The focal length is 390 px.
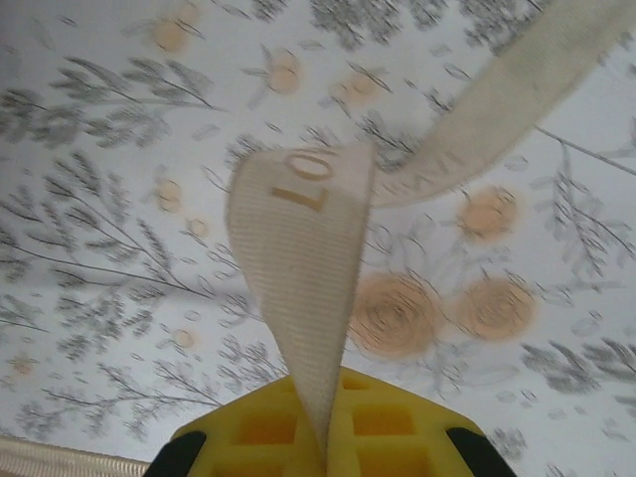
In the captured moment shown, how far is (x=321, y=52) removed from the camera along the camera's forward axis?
0.140 metres

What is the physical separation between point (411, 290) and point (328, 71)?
0.091 m

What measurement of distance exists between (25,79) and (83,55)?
30 millimetres

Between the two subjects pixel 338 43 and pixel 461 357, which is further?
pixel 461 357

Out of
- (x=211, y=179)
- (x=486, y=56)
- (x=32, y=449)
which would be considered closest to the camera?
(x=486, y=56)

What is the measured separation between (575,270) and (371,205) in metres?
0.081

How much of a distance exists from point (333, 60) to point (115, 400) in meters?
0.193

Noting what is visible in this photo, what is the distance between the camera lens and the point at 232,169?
0.157 metres

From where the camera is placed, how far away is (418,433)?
63 mm

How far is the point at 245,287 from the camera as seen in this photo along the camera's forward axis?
0.169 metres

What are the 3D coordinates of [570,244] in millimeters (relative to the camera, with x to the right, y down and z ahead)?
(93, 3, 143)

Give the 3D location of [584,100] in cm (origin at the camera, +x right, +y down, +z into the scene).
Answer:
(9.0, -4.7, 13.1)

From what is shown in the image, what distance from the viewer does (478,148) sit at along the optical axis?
14.0 cm

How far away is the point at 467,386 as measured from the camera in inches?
6.46

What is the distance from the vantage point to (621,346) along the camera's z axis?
0.149m

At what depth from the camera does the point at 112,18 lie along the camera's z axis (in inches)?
5.86

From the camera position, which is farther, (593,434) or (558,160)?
(593,434)
